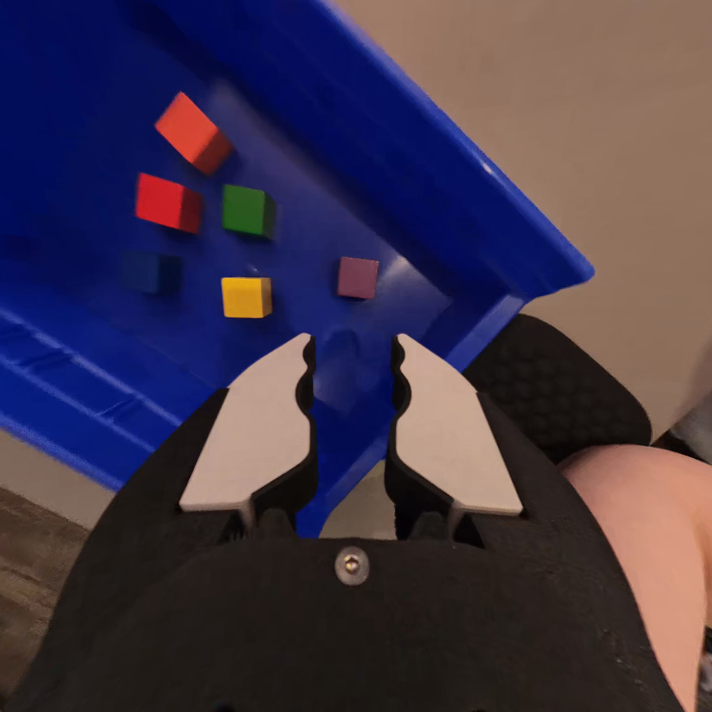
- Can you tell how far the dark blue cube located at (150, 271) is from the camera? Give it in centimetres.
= 18.9
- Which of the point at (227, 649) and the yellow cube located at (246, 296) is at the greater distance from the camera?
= yellow cube located at (246, 296)
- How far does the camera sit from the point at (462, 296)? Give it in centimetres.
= 21.5
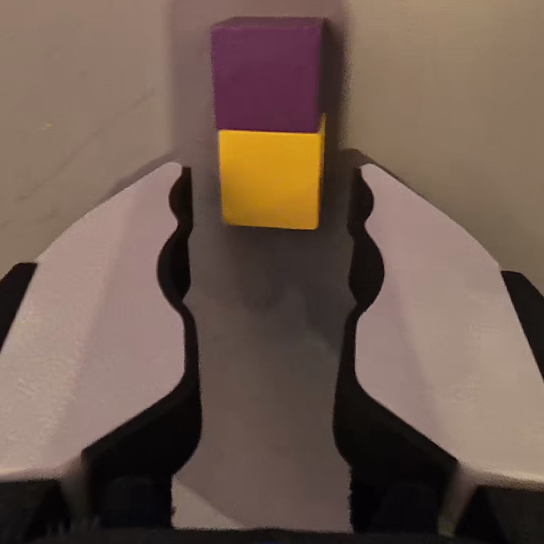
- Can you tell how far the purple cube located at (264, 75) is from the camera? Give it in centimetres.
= 11.8
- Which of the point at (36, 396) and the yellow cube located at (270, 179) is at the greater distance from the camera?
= yellow cube located at (270, 179)
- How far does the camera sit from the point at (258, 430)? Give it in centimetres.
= 20.7
